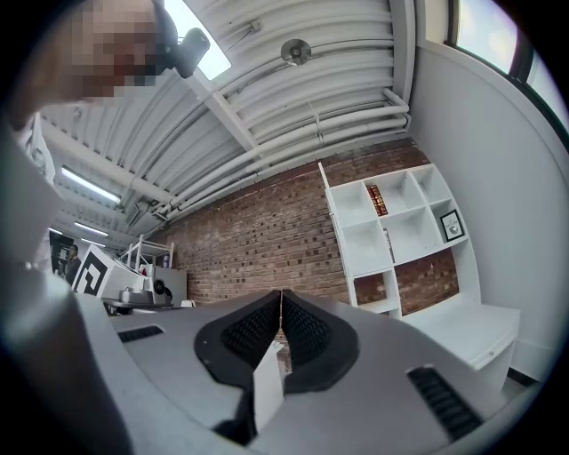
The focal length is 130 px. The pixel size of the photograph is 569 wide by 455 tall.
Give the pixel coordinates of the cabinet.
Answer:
(391, 239)

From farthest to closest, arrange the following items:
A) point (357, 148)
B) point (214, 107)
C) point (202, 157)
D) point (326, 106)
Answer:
point (202, 157) > point (357, 148) > point (326, 106) > point (214, 107)

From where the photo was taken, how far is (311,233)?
1.268 m

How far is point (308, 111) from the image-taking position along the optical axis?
1252mm

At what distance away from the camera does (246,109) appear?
1.191 meters

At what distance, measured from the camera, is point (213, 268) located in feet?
5.186

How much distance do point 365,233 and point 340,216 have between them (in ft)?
0.869

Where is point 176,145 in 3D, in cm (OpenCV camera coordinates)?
(-144.1, -106.8, 133.3)

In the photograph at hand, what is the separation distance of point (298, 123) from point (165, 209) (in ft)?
8.032

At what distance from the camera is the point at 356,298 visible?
0.952 meters

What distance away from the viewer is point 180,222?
2.276 m

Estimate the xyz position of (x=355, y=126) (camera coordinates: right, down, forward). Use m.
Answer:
(0.716, -1.012, 1.096)

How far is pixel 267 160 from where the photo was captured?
4.605 feet

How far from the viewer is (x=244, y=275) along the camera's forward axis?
1.395 meters

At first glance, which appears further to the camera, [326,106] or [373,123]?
[326,106]

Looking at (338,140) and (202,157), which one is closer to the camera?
(338,140)

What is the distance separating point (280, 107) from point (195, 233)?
214.3 cm

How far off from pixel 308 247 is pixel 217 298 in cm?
127.5
